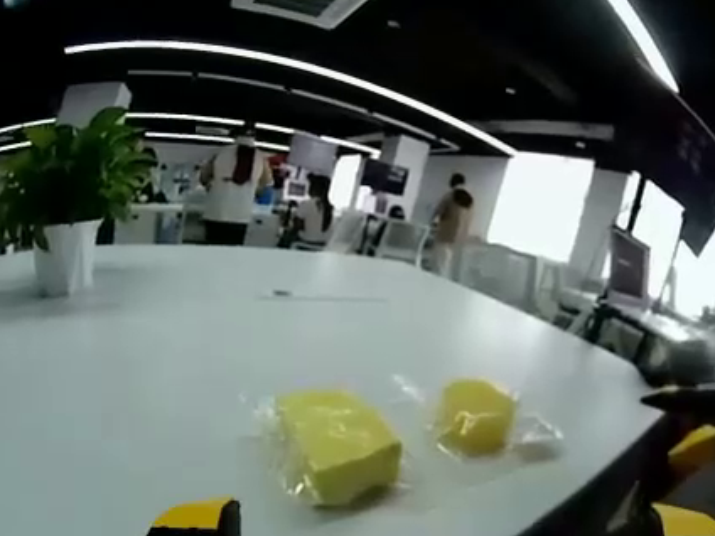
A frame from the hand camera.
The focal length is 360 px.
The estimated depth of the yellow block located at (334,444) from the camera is 21.6 cm.
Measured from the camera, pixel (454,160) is 644.6 cm away.
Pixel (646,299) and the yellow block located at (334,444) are 120.2 cm apart.
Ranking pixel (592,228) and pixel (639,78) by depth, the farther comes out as pixel (592,228).
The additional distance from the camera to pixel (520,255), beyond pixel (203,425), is 140.2 cm.
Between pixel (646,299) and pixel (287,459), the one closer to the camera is pixel (287,459).
